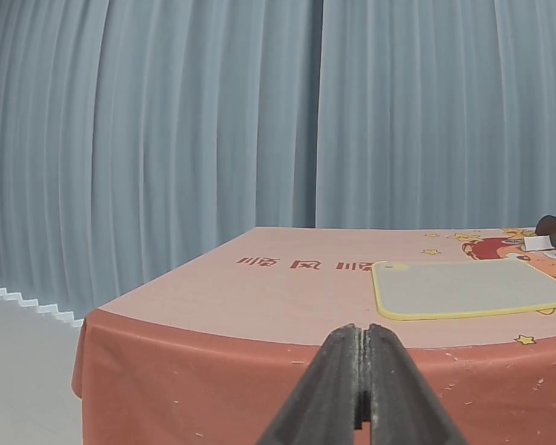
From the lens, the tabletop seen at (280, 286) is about 17.0 in away.
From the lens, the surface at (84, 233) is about 66.8 in away.
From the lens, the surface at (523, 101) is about 40.2 in away.
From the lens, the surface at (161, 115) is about 57.4 in away.
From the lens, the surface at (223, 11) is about 50.2 in away.
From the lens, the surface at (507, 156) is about 41.8 in away.
